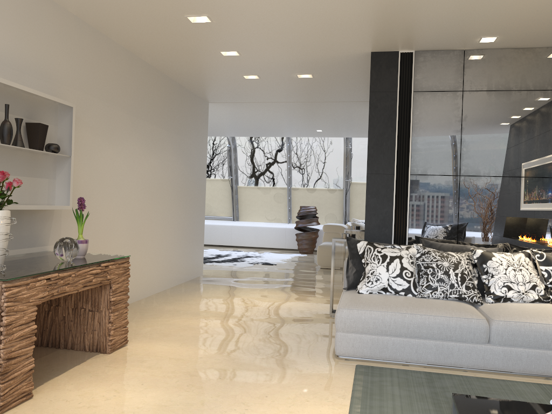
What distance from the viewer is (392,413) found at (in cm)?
282

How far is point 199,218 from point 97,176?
3054 mm

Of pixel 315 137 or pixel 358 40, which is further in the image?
pixel 315 137

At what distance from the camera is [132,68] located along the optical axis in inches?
215

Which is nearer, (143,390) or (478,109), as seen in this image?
(143,390)

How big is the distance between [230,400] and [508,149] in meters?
3.72

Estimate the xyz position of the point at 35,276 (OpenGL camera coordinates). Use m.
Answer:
(-1.45, -0.42, -2.89)

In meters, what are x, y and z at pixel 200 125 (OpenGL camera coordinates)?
(-1.21, 1.32, -7.70)

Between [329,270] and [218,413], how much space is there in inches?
261

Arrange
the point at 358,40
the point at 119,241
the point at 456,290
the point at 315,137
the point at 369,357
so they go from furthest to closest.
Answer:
1. the point at 315,137
2. the point at 119,241
3. the point at 358,40
4. the point at 456,290
5. the point at 369,357

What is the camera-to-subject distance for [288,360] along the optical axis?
376cm

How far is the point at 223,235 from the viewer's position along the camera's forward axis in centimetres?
1335

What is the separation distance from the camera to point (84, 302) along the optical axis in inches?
149

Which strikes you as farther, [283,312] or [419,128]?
[283,312]

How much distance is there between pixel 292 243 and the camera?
12977mm

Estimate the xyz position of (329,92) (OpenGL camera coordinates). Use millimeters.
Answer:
(779, 1681, -7014)

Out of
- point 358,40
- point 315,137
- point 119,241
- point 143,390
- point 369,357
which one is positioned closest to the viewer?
point 143,390

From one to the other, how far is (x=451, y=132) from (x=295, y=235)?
824 centimetres

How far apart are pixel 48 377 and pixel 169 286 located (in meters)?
3.50

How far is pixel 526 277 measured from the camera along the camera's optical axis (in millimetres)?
4124

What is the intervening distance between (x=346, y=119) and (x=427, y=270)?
539 cm

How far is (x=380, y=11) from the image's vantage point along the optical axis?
160 inches

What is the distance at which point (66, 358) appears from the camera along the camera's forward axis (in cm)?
361
